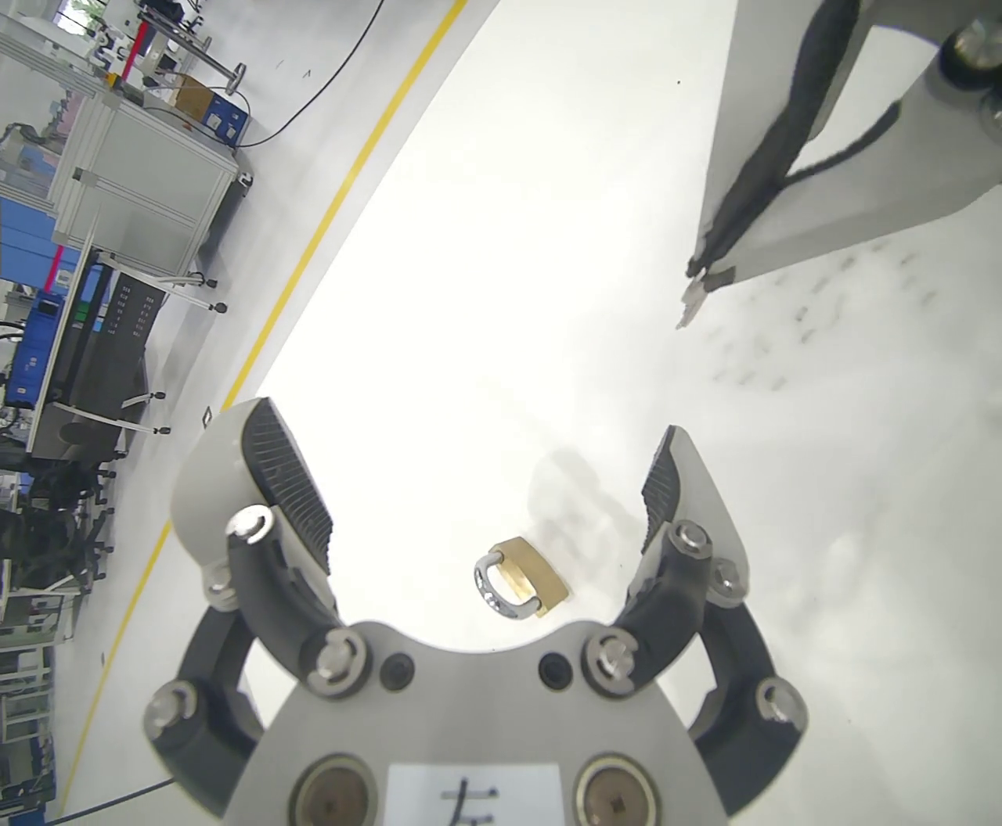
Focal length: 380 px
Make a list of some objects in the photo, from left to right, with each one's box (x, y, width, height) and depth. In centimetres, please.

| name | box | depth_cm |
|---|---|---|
| cardboard box | [174, 74, 42, 49] | 248.2 |
| blue box | [201, 93, 47, 54] | 263.0 |
| brass padlock | [474, 537, 95, 83] | 20.5 |

